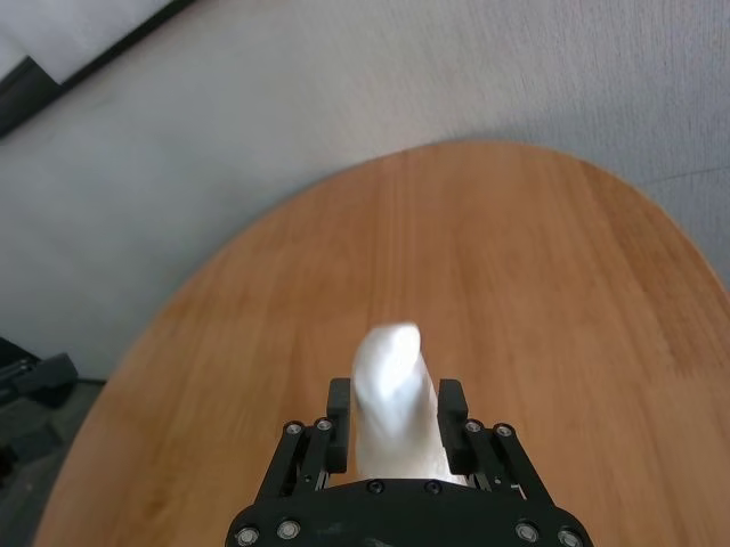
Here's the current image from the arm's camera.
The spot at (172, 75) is 8 inches above the work surface.
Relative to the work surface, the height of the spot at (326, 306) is 0 inches.
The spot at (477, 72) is 2 inches above the work surface.
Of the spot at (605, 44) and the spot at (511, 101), the spot at (511, 101) is lower.
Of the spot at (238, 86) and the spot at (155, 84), the spot at (238, 86) is lower.
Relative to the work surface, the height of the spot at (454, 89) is 2 inches.
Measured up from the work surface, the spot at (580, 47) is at 2 inches.
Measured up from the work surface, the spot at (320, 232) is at 0 inches.
